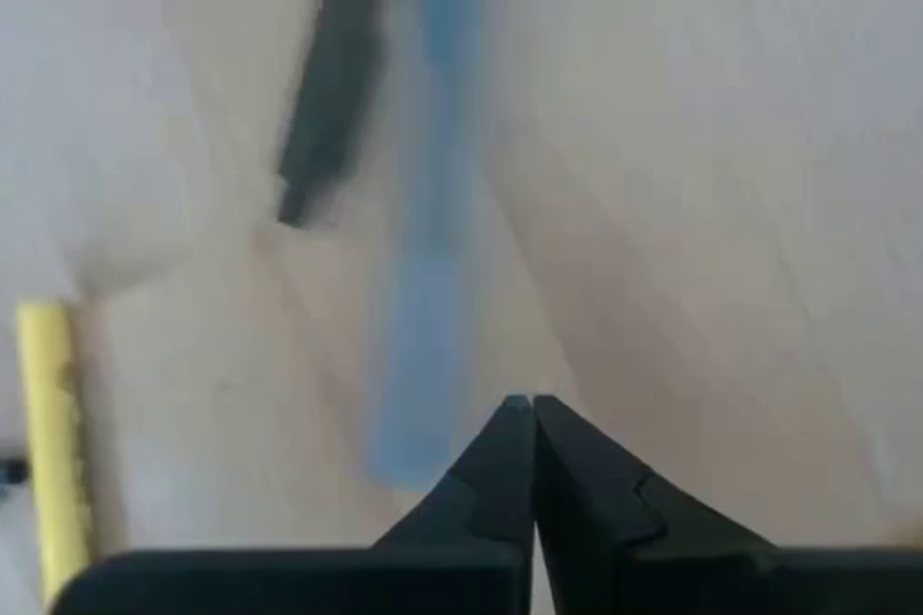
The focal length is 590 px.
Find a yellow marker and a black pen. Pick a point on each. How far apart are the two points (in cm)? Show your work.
Yellow marker: at (51, 435), depth: about 12.7 cm
Black pen: at (332, 105), depth: about 12.1 cm
Offset across the image: about 9.4 cm
Depth offset = 12.7 - 12.1 = 0.6 cm
Straight-line distance = sqrt(offset across the image^2 + depth offset^2) = sqrt(9.4^2 + 0.6^2) = 9.4 cm
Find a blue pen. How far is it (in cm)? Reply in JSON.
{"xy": [428, 236], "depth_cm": 12.1}
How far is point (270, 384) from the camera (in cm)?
12.8
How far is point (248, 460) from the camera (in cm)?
13.1
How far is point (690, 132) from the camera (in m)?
0.113
